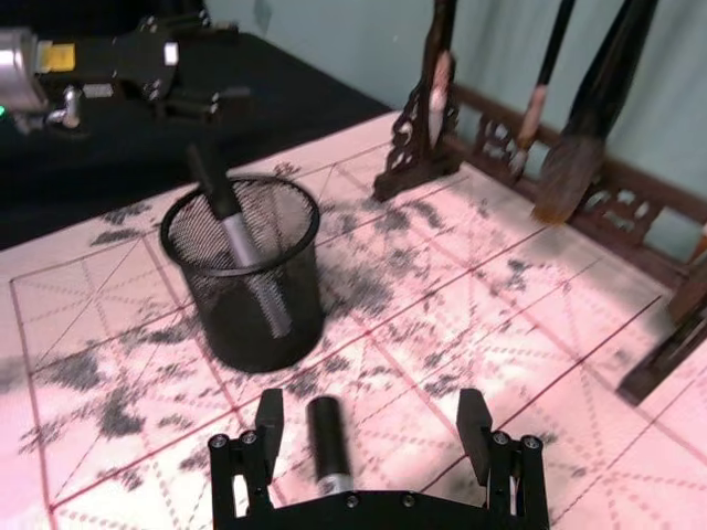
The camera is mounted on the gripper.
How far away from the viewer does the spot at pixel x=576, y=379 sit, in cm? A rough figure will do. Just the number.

27

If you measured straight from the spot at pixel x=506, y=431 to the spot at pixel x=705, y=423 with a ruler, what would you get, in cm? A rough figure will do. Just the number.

12

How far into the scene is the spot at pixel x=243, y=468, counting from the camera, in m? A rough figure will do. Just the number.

0.14

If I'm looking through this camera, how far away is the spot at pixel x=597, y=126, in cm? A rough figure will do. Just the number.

24

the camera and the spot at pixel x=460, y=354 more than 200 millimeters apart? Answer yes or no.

Yes

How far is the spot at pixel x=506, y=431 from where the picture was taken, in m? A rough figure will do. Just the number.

0.25

